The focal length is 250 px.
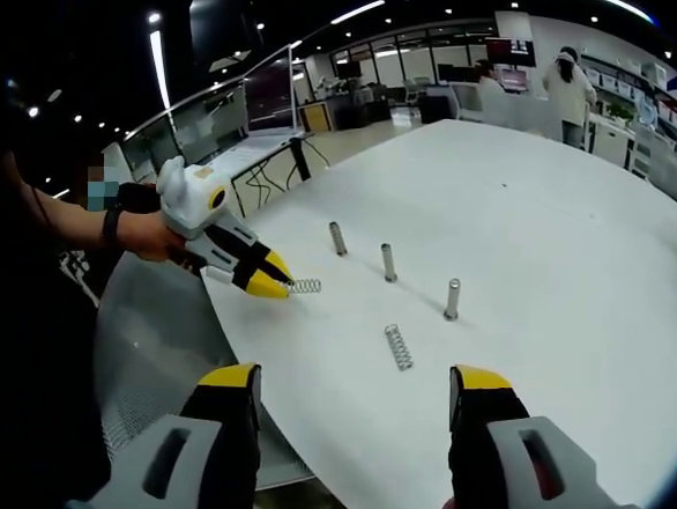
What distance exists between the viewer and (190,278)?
0.441m

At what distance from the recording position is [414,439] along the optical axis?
0.546 feet

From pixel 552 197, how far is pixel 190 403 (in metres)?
0.618

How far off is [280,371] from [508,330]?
26.7 cm

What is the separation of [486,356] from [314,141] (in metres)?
4.816

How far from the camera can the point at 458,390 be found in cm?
7.8

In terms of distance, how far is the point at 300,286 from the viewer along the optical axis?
28.2 cm

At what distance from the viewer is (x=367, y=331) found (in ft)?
0.893

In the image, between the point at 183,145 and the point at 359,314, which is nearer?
the point at 359,314

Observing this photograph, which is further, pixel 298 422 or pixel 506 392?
pixel 298 422

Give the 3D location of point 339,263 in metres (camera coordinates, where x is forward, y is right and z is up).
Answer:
(0.378, 0.001, -0.013)

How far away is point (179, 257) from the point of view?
25.9cm

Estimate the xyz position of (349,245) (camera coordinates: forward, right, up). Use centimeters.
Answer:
(40.3, 1.8, 1.4)

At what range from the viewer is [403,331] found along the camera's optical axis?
25.9 cm

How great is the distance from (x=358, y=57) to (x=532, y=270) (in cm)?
624.4

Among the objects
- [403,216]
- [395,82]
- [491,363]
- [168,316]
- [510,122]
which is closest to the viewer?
[491,363]

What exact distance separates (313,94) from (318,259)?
5.846 meters

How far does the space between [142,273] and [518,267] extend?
594 millimetres

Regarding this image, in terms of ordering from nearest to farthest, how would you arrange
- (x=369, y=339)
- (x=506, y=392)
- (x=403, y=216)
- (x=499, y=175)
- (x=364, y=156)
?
(x=506, y=392), (x=369, y=339), (x=403, y=216), (x=499, y=175), (x=364, y=156)

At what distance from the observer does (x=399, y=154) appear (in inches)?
27.18

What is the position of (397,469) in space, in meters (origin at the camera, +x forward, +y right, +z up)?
(0.147, 0.049, -0.187)

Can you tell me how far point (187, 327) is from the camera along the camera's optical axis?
343mm

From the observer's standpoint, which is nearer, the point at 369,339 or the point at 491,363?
the point at 491,363
